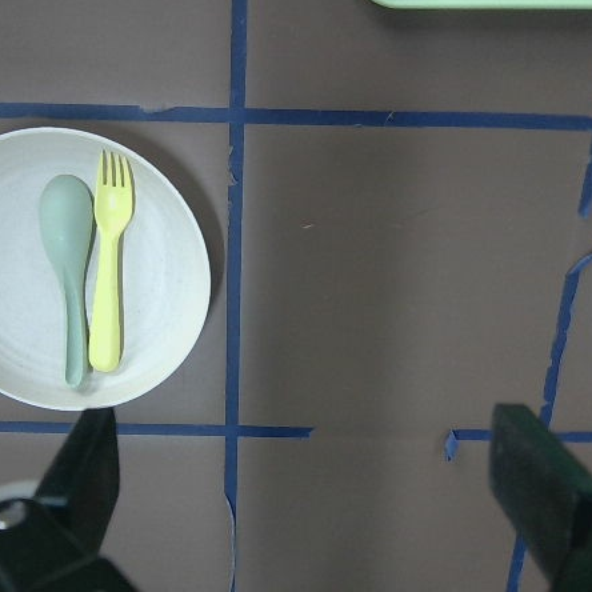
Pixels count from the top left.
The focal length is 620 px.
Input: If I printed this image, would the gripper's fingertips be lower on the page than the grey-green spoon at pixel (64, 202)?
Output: yes
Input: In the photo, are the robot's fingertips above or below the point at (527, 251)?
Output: below
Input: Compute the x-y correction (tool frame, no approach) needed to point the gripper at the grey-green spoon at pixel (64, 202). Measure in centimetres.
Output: left: 14.8, up: 2.9
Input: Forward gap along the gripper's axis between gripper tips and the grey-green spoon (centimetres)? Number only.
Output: 27.0
